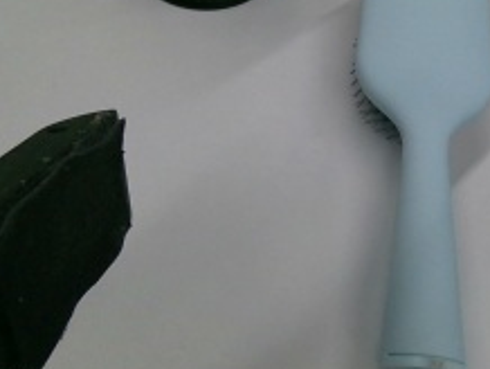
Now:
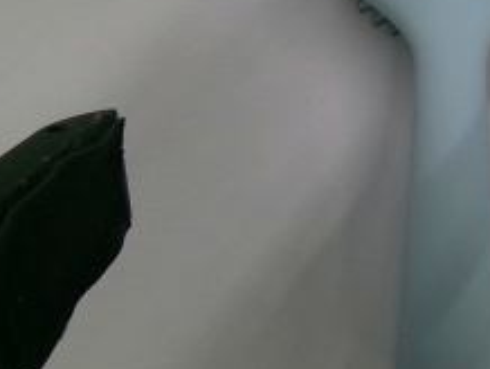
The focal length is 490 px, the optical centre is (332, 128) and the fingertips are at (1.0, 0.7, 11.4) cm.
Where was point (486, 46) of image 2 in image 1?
[448, 137]
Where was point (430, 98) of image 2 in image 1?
[412, 161]
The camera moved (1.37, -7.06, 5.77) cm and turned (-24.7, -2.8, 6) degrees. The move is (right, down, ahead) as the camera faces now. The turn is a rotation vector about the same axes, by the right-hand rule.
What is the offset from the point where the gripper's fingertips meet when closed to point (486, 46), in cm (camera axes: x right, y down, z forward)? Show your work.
Match in image 1: (448, 137)
Lens distortion: small
With the camera's turn undone = (448, 137) rotated by (24.7, 2.8, -6) degrees = (475, -103)
Shift in y = -103 - 46 = -149 px
Pixels from centre = -103 - 128 = -231 px
Depth = (focal length * move down - pixels from centre * move ahead) / shift = (490 * (-7.06) - (-231) * 5.77) / (-149) = (-3459.4 - (-1332.87)) / (-149) = -2126.53 / (-149) = 14.3 cm
Right of the camera = (x - centre x) * depth / focal length = (486 - 332) * 14.3 / 490 = 4.5 cm
Down from the camera = (y - centre y) * depth / focal length = (46 - 128) * 14.3 / 490 = -2.4 cm
From the fingertips = (right, down, depth) - fingertips = (4.5, -2.4, 14.3) - (1.0, 0.7, 11.4) = (3.5, -3.1, 2.9) cm
Would the fingertips close on that exact spot? no
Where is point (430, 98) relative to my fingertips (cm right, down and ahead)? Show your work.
Match in image 1: (412, 161)
Lens distortion: small
With the camera's turn undone = (412, 161) rotated by (24.7, 2.8, -6) degrees = (435, -70)
Shift in y = -70 - 98 = -168 px
Pixels from centre = -70 - 128 = -198 px
Depth = (focal length * move down - pixels from centre * move ahead) / shift = (490 * (-7.06) - (-198) * 5.77) / (-168) = (-3459.4 - (-1142.46)) / (-168) = -2316.94 / (-168) = 13.8 cm
Right of the camera = (x - centre x) * depth / focal length = (430 - 332) * 13.8 / 490 = 2.8 cm
Down from the camera = (y - centre y) * depth / focal length = (98 - 128) * 13.8 / 490 = -0.8 cm
From the fingertips = (right, down, depth) - fingertips = (2.8, -0.8, 13.8) - (1.0, 0.7, 11.4) = (1.8, -1.5, 2.4) cm
Would the fingertips close on that exact spot? no
